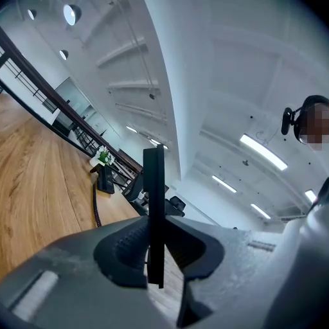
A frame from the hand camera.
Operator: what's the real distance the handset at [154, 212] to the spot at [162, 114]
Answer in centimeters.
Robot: 435 centimeters
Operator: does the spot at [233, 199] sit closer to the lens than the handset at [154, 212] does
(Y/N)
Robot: N
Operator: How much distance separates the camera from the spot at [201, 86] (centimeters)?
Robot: 183 centimeters
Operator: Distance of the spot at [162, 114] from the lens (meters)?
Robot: 3.87 meters
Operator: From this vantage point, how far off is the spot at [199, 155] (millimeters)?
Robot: 4499 millimeters
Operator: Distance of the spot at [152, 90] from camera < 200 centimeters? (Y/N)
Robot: N
